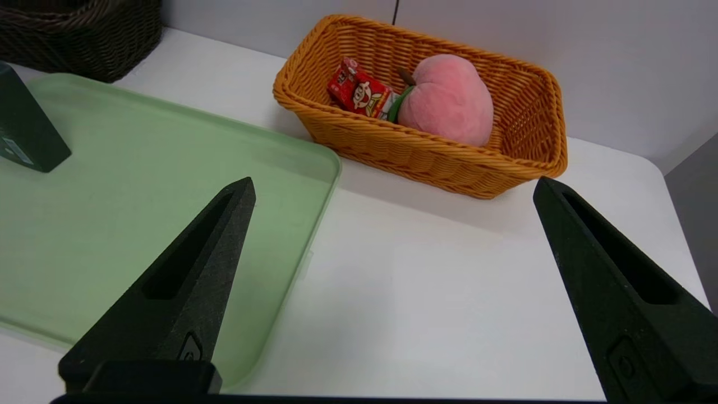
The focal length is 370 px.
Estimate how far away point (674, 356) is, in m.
0.06
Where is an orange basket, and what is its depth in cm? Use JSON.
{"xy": [477, 171], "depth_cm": 35.9}
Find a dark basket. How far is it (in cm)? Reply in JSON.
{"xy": [88, 38], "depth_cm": 38.6}
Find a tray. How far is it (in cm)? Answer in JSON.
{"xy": [93, 216], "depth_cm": 33.6}
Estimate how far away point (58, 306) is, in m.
0.28
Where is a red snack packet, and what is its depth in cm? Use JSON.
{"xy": [365, 96], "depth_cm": 41.3}
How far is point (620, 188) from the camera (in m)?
0.45
